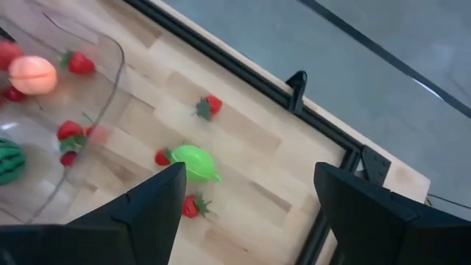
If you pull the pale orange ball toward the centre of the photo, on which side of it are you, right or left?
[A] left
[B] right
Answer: [B]
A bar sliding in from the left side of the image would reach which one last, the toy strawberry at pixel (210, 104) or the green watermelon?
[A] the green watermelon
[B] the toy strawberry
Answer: [B]
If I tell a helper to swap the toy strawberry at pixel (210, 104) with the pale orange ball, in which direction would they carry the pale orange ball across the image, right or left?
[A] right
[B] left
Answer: [A]
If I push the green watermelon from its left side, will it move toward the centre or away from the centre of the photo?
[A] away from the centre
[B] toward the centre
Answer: [B]
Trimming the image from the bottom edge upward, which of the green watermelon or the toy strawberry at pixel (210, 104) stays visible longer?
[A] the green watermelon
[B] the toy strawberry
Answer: [B]
